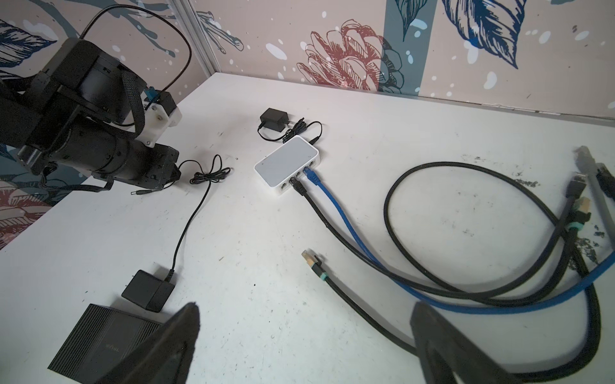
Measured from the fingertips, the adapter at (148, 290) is 28.6 cm away.
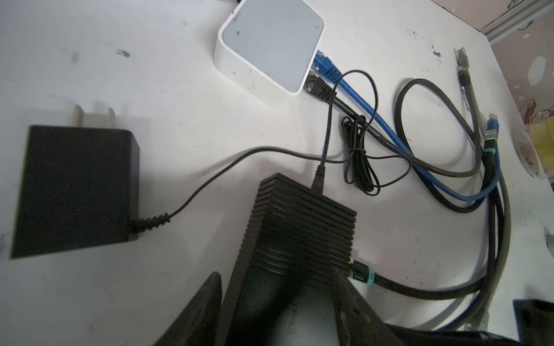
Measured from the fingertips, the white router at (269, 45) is 14.9 cm away.
